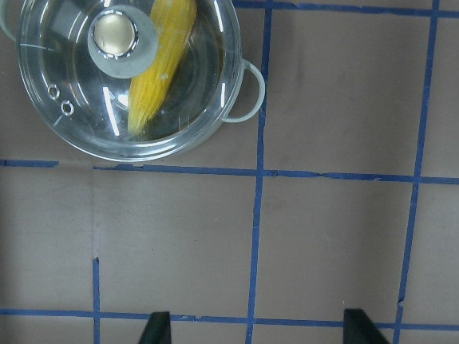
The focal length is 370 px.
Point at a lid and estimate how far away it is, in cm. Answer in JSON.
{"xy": [140, 69], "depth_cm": 36.6}
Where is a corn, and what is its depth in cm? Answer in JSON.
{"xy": [172, 16], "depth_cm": 43.1}
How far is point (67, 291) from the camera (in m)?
0.580
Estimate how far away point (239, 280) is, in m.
0.578
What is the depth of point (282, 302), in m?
0.583
